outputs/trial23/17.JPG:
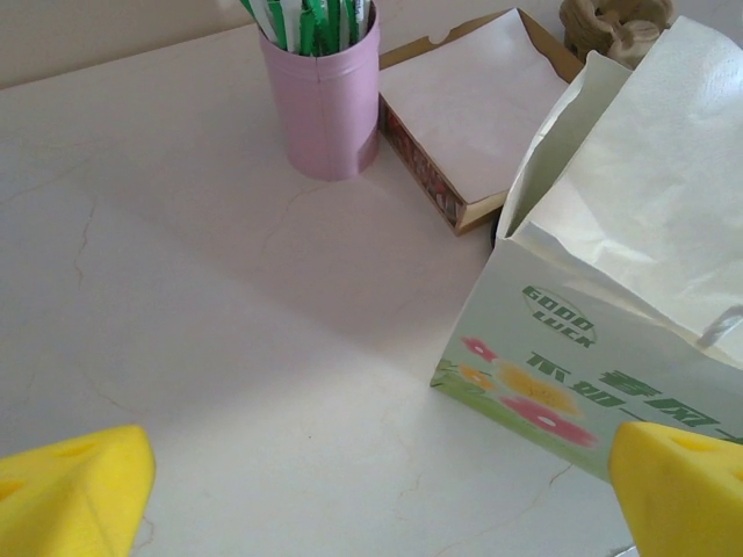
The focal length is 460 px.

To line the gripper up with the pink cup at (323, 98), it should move 46 mm to the left and 41 mm up.
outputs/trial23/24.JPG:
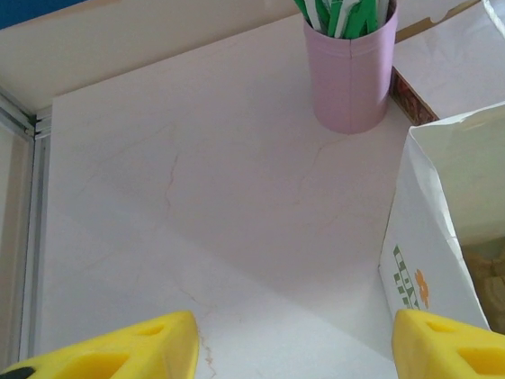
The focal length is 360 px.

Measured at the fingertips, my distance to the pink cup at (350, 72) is 355 mm.
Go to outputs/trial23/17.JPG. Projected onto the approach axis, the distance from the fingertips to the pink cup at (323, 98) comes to 353 mm.
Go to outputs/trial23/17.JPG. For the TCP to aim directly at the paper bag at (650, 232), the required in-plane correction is 103 mm to the right and 13 mm up.
